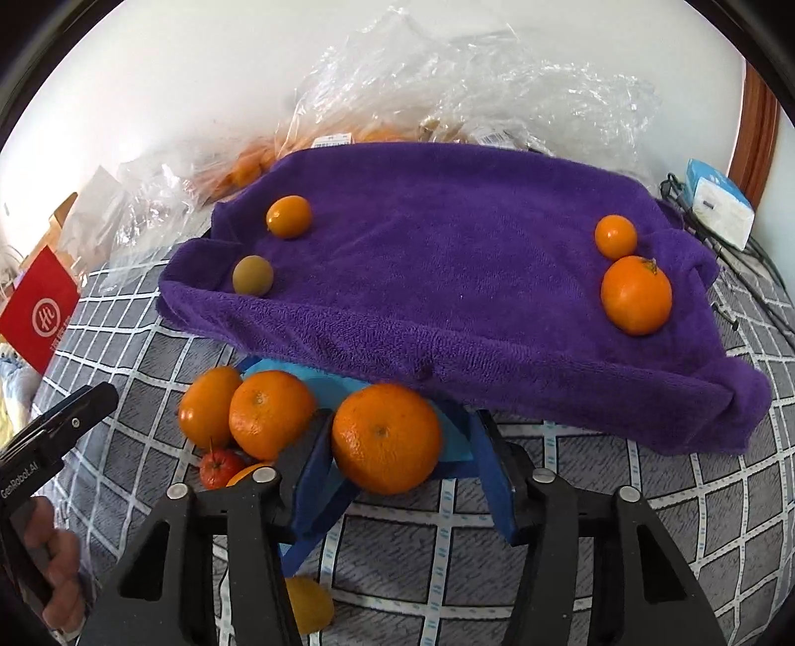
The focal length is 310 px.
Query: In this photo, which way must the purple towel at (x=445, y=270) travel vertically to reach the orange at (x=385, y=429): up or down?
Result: down
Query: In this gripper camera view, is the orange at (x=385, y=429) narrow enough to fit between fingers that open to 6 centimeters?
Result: yep
